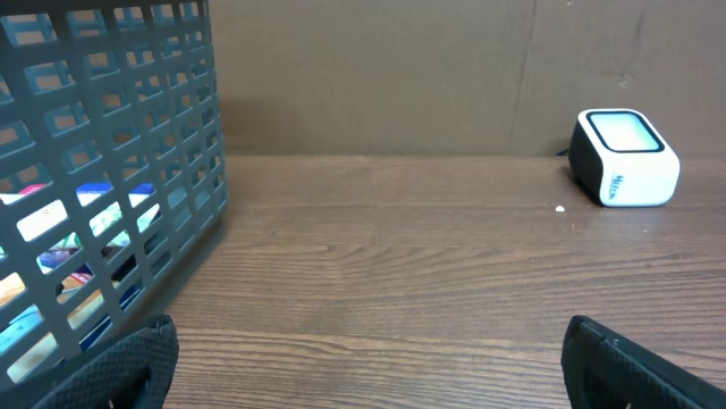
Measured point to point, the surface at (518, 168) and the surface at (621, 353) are 53.1 cm apart.
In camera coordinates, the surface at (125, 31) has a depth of 23.5 cm.
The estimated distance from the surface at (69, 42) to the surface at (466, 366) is 32.6 cm.
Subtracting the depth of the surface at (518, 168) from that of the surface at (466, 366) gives -28.6 cm.
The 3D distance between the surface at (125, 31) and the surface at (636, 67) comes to 62.6 cm.
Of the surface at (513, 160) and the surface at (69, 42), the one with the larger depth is the surface at (513, 160).
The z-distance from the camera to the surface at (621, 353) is 7.1 cm.
